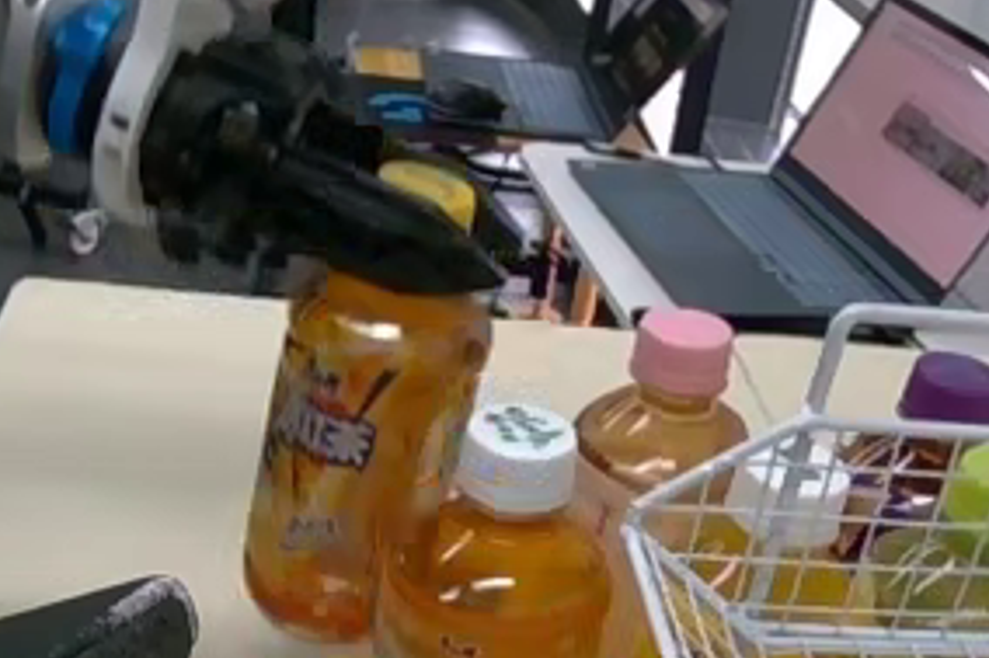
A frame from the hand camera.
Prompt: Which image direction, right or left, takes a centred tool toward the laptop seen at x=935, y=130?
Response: right

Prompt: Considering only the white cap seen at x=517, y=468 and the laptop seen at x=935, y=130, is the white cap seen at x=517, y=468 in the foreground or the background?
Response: the foreground

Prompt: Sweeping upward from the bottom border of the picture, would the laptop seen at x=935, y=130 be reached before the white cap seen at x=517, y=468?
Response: no

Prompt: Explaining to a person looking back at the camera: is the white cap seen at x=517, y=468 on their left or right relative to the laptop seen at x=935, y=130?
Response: right

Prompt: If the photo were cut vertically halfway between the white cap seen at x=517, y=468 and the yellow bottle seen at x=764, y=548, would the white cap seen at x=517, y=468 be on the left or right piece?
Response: left

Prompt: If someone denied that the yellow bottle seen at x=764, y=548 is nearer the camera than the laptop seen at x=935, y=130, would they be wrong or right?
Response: wrong

